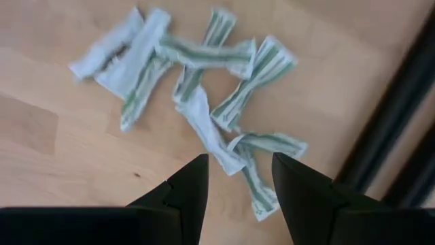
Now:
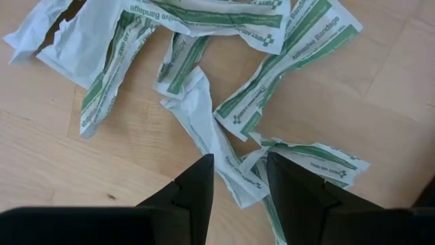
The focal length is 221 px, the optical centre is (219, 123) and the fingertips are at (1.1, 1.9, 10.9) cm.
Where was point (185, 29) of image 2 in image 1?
[191, 63]
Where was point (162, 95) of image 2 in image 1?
[176, 103]
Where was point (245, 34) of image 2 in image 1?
[228, 66]
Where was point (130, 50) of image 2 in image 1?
[155, 75]
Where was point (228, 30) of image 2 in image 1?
[219, 64]
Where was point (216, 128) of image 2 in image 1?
[211, 124]
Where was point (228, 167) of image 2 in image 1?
[219, 150]
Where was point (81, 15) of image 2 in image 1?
[128, 55]
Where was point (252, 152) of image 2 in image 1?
[234, 139]
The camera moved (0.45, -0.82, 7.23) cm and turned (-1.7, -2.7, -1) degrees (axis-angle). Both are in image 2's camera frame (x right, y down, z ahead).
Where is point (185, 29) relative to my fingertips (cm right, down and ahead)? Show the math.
Same point in image 1: (191, 63)
Lens distortion: small
Corrected for the turn = (191, 63) rotated by (1.7, 2.7, 1) degrees = (202, 56)
Shift in y = 56 - 29 = 27 px
Pixels from centre = 56 - 123 = -67 px
Depth = (focal length * move down - pixels from centre * move ahead) / shift = (221 * (-0.82) - (-67) * 7.23) / 27 = (-181.22 - (-484.41)) / 27 = 303.19 / 27 = 11.2 cm
Right of the camera = (x - centre x) * depth / focal length = (185 - 219) * 11.2 / 221 = -1.7 cm
Down from the camera = (y - centre y) * depth / focal length = (29 - 123) * 11.2 / 221 = -4.8 cm
Offset = (right, down, depth) - fingertips = (-1.7, -4.8, 11.2) - (1.1, 1.9, 10.9) = (-2.8, -6.7, 0.3) cm
If I closed now, would that point be between the fingertips? no
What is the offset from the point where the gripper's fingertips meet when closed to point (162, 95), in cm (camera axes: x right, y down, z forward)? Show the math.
Same point in image 1: (176, 103)
Lens distortion: small
Corrected for the turn = (176, 103) rotated by (1.7, 2.7, 1) degrees = (187, 96)
Shift in x = 187 - 162 = 25 px
Pixels from centre = 187 - 219 = -32 px
Depth = (focal length * move right - pixels from centre * move ahead) / shift = (221 * 0.45 - (-32) * 7.23) / 25 = (99.45 - (-231.36)) / 25 = 330.81 / 25 = 13.2 cm
Right of the camera = (x - centre x) * depth / focal length = (162 - 219) * 13.2 / 221 = -3.4 cm
Down from the camera = (y - centre y) * depth / focal length = (95 - 123) * 13.2 / 221 = -1.7 cm
Offset = (right, down, depth) - fingertips = (-3.4, -1.7, 13.2) - (1.1, 1.9, 10.9) = (-4.5, -3.6, 2.3) cm
If I closed now, would that point be between the fingertips? no
